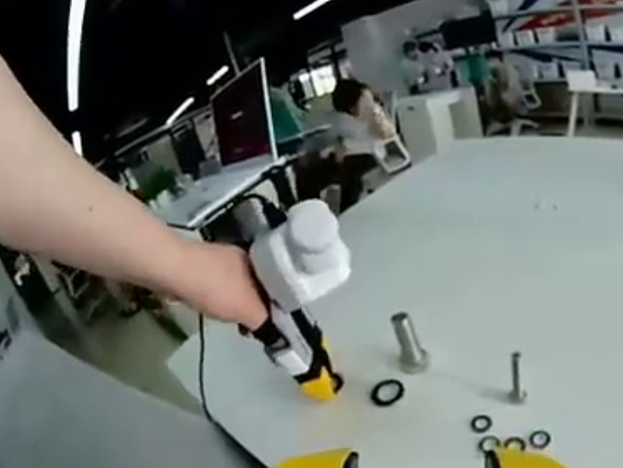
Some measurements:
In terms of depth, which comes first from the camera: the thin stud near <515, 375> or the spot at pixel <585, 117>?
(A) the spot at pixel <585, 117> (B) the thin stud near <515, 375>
B
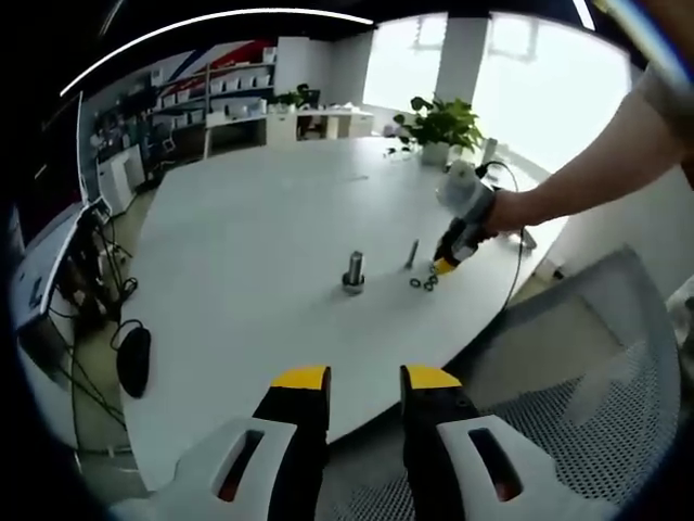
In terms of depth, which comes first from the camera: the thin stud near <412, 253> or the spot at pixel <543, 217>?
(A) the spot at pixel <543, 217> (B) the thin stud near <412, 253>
A
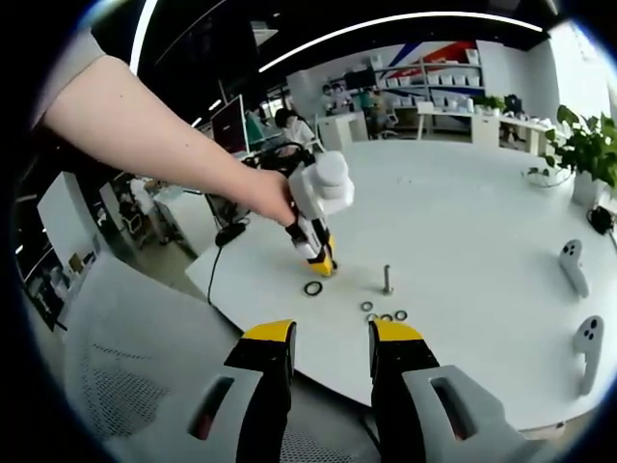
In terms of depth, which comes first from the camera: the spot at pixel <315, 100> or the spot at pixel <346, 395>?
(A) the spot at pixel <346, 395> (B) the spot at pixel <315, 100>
A
